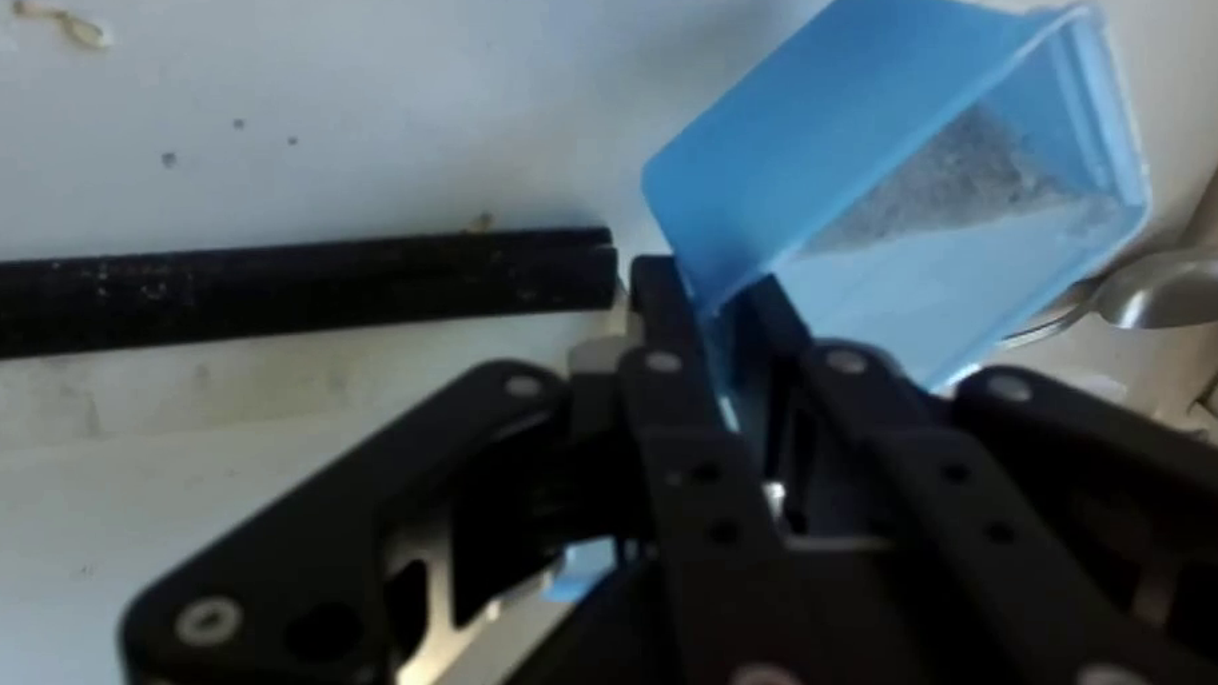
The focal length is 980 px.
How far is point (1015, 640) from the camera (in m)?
0.07
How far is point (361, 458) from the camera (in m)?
0.10
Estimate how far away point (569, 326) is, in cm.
22.0
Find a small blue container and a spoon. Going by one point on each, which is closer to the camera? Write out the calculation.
Small blue container: pixel (852, 100), depth ≈ 15.5 cm
Spoon: pixel (1193, 289), depth ≈ 28.3 cm
Depths: 15.5 < 28.3
Answer: small blue container
